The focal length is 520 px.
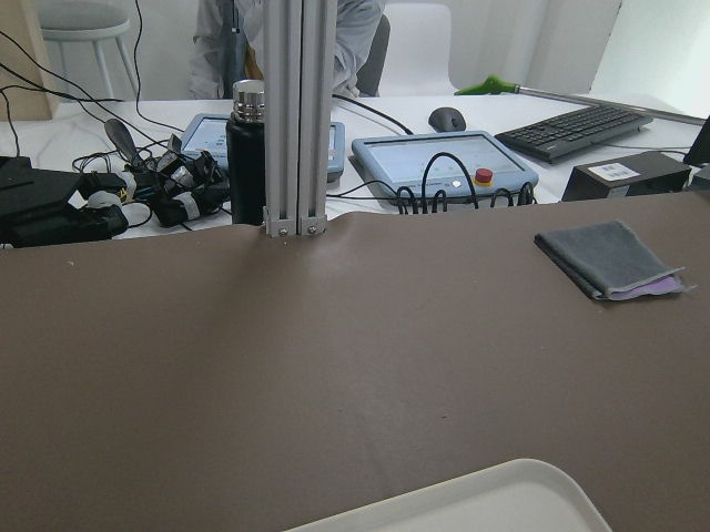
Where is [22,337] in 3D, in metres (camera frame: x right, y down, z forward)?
(-0.283, 0.058, 0.437)

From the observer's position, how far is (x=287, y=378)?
42.9 cm

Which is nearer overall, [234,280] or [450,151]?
[234,280]

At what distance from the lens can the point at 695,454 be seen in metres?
0.402

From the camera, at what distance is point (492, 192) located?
0.857 metres

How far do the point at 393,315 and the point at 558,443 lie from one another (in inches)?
7.14

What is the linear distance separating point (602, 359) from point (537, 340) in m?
0.060

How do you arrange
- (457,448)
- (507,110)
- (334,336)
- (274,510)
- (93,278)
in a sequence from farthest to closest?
1. (507,110)
2. (93,278)
3. (334,336)
4. (457,448)
5. (274,510)

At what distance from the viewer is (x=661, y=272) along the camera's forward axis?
578mm

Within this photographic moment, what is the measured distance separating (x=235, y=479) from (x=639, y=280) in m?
0.461

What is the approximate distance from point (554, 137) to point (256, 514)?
1.014 m

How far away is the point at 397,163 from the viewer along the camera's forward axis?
36.58 inches

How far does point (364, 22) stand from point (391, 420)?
1.061 m

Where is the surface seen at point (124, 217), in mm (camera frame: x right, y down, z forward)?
(-302, -67, 675)

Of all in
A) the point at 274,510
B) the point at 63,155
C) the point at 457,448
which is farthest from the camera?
the point at 63,155

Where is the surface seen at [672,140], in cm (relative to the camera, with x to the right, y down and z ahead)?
(75.3, -30.7, 122.0)

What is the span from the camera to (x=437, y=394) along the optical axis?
1.407 feet

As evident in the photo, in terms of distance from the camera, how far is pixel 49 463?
35.2cm

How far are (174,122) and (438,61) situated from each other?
149.3cm

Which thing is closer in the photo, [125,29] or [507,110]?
[507,110]

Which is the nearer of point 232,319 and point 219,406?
point 219,406

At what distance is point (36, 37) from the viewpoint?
96.6 centimetres

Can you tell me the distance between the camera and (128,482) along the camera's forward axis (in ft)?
1.135
